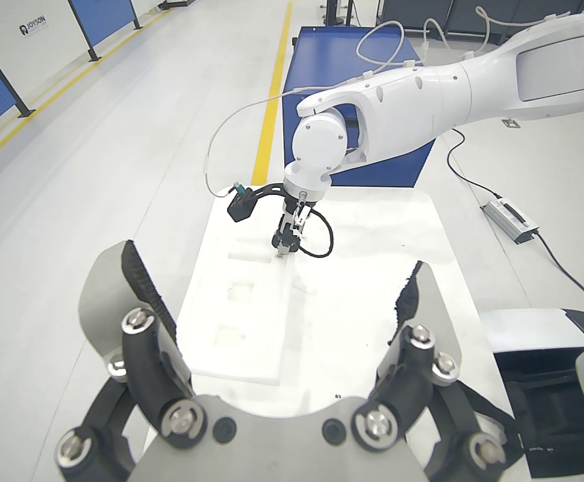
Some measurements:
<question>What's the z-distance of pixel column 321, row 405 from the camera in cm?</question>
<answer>41.4</answer>
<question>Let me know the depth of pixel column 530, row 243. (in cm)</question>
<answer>136.9</answer>
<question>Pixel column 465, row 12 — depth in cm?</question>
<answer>308.3</answer>
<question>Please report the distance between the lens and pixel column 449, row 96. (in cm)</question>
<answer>30.9</answer>
